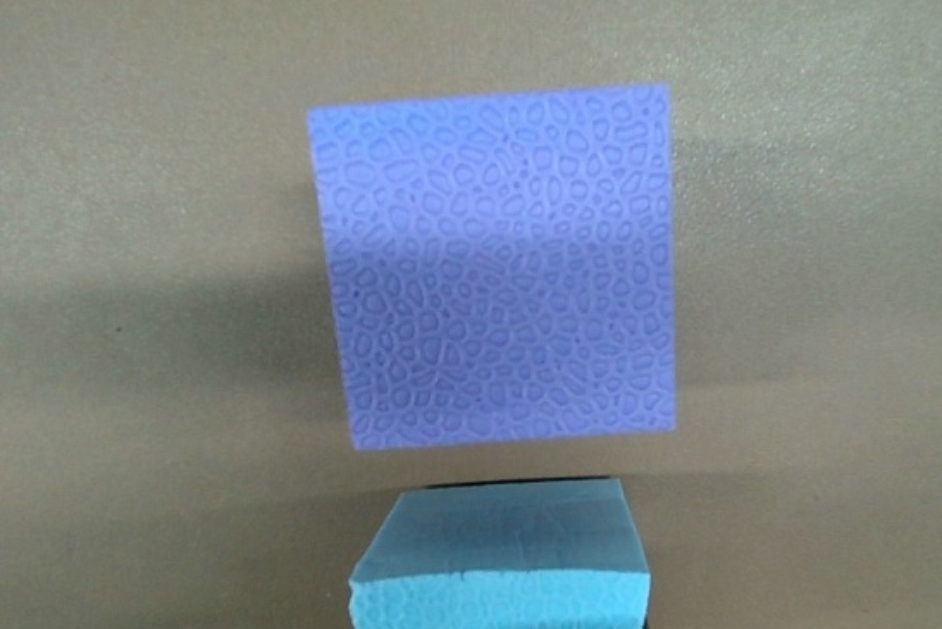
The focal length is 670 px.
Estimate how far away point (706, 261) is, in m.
0.172
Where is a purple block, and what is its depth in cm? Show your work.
Location: (500, 228)
Endpoints: (487, 97), (509, 440)
Apparent size = √((509 − 487)² + (440 − 97)²) = 344 px
Real size ≈ 5.6 cm
Depth = focal length × real size / apparent size = 670 × 5.6 / 344 = 10.9 cm
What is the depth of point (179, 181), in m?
0.167
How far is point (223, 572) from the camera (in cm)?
19.6
